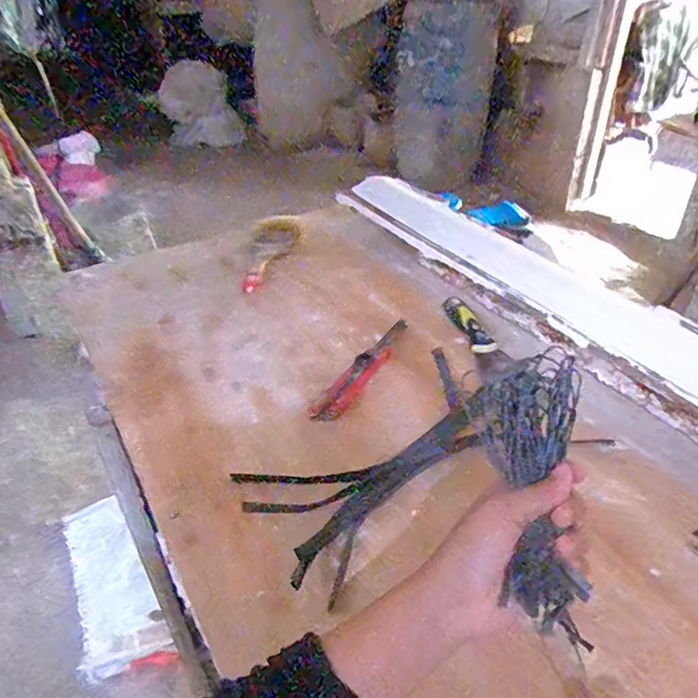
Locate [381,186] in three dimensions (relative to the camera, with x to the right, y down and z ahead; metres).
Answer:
(0.051, -0.257, 0.887)

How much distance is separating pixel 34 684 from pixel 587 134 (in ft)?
9.17

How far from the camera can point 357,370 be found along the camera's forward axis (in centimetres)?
61.5

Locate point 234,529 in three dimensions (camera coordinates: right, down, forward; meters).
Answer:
(-0.095, 0.150, 0.465)

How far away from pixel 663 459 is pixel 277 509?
0.36 metres

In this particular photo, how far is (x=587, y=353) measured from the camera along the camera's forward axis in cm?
60.9

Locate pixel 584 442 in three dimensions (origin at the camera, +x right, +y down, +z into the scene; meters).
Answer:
(0.224, 0.089, 0.532)

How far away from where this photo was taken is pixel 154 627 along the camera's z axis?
1203mm

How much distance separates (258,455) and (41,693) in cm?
97.7

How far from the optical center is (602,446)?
52.8 centimetres

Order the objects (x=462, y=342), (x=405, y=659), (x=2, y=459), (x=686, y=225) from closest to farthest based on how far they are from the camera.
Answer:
(x=405, y=659) < (x=462, y=342) < (x=2, y=459) < (x=686, y=225)

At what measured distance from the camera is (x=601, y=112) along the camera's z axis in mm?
2476

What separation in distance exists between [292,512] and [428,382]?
0.723 feet

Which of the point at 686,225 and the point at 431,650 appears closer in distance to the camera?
the point at 431,650

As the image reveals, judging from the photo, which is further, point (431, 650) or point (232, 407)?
point (232, 407)

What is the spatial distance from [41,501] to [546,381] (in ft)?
5.08

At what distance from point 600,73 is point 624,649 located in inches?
104.11

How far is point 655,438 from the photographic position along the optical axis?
0.54m

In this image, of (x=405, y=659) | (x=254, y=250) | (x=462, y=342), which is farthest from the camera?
(x=254, y=250)

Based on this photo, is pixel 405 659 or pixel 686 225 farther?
pixel 686 225

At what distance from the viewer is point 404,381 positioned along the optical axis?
0.61 m

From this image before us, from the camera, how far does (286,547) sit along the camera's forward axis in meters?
0.45

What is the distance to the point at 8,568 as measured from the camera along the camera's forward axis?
4.430ft
